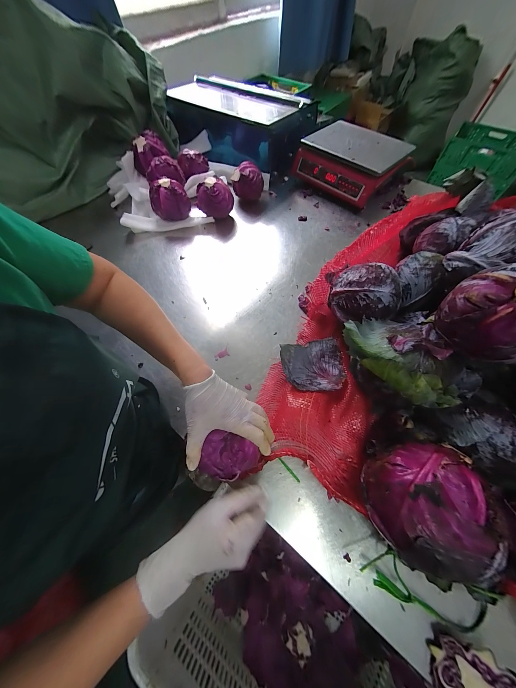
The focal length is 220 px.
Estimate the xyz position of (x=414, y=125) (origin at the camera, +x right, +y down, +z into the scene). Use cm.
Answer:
(90.8, -126.9, 128.3)

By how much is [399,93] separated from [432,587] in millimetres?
2022

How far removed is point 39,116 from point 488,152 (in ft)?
6.062

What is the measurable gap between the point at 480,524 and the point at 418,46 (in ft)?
6.090

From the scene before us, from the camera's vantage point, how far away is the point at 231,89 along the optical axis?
661 mm

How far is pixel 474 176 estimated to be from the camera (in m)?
0.412

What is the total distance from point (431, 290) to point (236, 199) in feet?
1.964

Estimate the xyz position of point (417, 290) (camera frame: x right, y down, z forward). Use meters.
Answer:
(0.294, -0.099, 0.407)

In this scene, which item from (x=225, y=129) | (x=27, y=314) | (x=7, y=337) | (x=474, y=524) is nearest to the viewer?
(x=7, y=337)

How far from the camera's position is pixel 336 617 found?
1.962 ft

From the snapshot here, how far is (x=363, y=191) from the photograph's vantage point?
589mm

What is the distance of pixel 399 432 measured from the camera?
35.3 cm

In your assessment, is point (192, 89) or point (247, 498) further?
point (192, 89)

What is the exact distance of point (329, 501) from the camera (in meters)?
0.348

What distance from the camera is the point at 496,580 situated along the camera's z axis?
0.849 ft

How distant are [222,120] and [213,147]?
11.3 centimetres

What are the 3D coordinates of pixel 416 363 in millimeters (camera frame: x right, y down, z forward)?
(220, 27, 307)

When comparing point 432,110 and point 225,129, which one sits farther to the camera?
point 432,110

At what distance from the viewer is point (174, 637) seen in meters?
0.492

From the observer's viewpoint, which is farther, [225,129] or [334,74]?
[334,74]

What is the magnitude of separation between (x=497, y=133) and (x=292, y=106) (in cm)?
129.4

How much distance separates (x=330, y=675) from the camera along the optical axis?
52.4 centimetres

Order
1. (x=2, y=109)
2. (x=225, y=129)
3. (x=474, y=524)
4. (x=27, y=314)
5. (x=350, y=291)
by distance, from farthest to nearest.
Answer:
(x=225, y=129), (x=2, y=109), (x=350, y=291), (x=474, y=524), (x=27, y=314)
